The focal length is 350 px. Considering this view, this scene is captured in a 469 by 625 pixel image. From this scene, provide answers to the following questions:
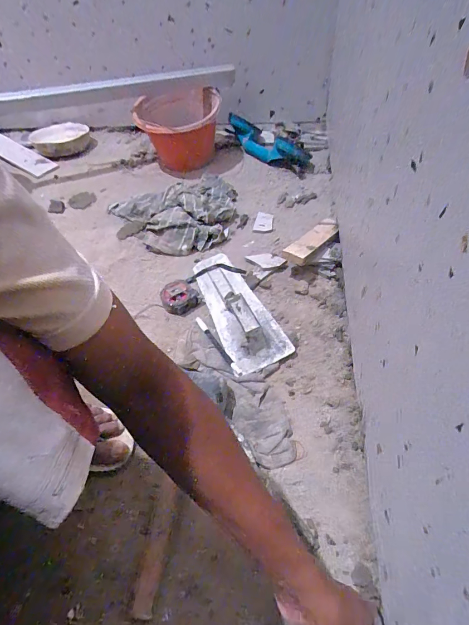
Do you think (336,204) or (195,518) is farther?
(336,204)

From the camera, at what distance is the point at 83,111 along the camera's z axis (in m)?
1.200

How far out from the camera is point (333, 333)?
24.90 inches

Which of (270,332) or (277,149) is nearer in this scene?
(270,332)

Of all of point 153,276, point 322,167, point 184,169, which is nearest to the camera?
point 153,276

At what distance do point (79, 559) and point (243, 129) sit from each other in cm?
112.4

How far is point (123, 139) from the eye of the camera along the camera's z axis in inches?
46.21

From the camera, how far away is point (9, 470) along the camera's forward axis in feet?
0.516

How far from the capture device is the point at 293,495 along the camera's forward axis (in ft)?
1.579

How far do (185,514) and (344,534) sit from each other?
0.213 meters

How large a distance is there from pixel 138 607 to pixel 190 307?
0.459 m

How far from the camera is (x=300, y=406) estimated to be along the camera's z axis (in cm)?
56.0

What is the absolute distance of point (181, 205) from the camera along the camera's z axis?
33.10 inches

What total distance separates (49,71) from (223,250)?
952mm

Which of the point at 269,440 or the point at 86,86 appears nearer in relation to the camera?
the point at 269,440

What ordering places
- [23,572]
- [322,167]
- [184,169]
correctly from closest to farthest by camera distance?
1. [23,572]
2. [322,167]
3. [184,169]

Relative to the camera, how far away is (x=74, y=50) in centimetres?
110.3

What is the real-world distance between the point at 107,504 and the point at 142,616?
0.449 ft

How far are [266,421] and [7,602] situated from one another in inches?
15.21

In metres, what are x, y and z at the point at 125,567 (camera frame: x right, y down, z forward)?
(-0.142, 0.330, 0.448)

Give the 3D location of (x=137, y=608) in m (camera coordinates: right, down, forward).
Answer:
(-0.118, 0.360, 0.421)

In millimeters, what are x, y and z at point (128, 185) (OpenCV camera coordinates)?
(-315, -378, 1032)

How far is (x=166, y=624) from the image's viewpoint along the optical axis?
0.411m
